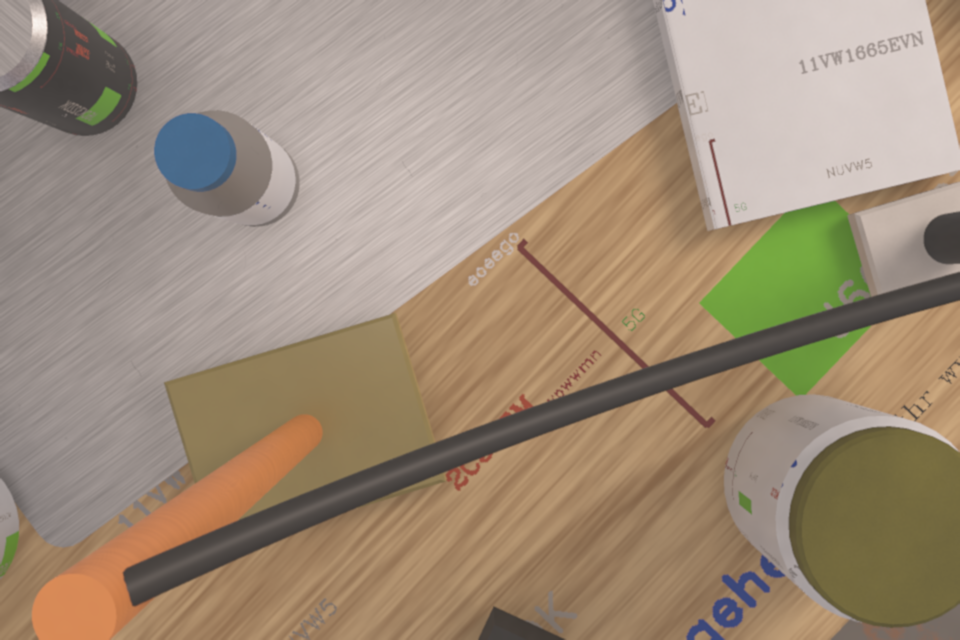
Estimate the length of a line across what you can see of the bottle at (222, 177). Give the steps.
True size ≈ 4.3 cm
Endpoints: (210, 215), (242, 119)
Apparent size = √((242 - 210)² + (215 - 119)²) = 101 px
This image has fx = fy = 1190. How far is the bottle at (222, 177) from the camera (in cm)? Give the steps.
Depth = focal length × true size / apparent size = 1190 × 4.3 / 101 = 50.7 cm
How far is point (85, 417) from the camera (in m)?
0.605
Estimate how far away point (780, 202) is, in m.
0.585
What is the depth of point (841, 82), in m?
0.583
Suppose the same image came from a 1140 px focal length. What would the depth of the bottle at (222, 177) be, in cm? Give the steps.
Depth = focal length × true size / apparent size = 1140 × 4.3 / 101 = 48.5 cm
